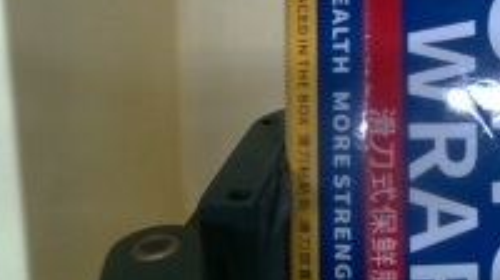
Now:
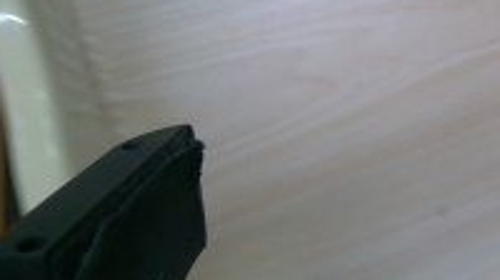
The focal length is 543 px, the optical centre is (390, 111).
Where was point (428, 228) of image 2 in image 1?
out of view
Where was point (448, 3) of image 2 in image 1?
out of view
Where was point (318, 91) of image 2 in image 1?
out of view
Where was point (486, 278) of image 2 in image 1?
out of view
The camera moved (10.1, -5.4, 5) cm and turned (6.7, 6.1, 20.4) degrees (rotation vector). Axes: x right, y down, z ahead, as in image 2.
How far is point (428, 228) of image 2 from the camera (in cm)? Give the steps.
Match in image 1: out of view, so can't triangulate
Estimated depth ≈ 30.0 cm
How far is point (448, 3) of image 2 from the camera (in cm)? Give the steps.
Match in image 1: out of view, so can't triangulate
Estimated depth ≈ 30.5 cm
